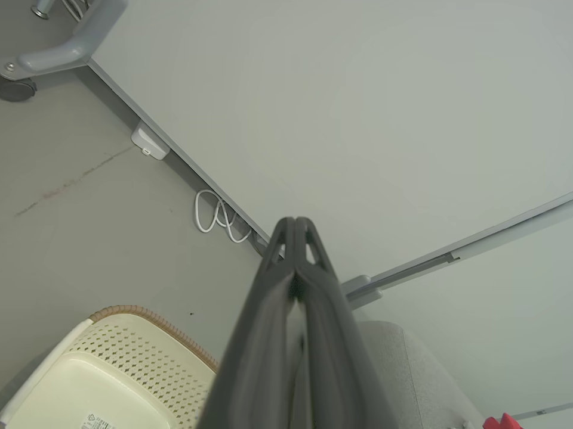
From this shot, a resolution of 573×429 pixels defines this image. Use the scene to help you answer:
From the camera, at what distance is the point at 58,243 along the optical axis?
0.50 metres

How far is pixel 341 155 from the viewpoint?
0.70 metres

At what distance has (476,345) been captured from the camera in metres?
1.03

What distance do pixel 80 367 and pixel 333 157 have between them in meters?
0.62

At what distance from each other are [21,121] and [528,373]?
5.720 ft

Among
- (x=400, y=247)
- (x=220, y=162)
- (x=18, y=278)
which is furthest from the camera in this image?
(x=400, y=247)

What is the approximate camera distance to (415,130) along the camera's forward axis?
64.0 centimetres

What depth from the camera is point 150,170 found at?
2.434ft

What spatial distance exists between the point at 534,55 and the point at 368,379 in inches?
29.39

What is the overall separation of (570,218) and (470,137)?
37.8cm

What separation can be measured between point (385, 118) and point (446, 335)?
0.85 m

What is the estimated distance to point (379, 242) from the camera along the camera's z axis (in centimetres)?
83.8

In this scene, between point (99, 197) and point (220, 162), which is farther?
point (220, 162)

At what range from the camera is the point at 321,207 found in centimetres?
79.4

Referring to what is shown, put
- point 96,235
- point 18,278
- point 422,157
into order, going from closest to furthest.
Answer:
point 18,278 → point 96,235 → point 422,157

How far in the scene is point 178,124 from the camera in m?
0.71

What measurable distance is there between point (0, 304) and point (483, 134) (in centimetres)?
91.9

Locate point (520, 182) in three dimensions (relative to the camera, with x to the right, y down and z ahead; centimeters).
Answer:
(57.6, -8.0, 67.2)

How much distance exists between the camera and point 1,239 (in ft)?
1.45

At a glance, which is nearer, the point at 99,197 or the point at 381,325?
the point at 99,197

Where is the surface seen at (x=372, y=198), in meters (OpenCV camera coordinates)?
(0.226, -0.043, 0.756)

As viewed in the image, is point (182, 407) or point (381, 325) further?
point (381, 325)

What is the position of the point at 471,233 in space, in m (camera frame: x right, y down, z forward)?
(0.512, 0.054, 0.777)
